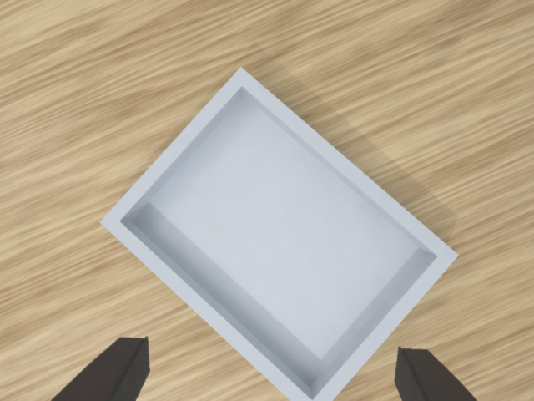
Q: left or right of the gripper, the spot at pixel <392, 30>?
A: right
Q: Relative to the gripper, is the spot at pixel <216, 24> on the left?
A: Yes.
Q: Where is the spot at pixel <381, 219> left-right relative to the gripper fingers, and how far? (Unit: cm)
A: 5.8 to the right
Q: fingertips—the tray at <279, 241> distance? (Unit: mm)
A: 113
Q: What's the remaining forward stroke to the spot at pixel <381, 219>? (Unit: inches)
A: 4.6
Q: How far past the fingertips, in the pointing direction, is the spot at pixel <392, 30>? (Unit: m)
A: 0.154
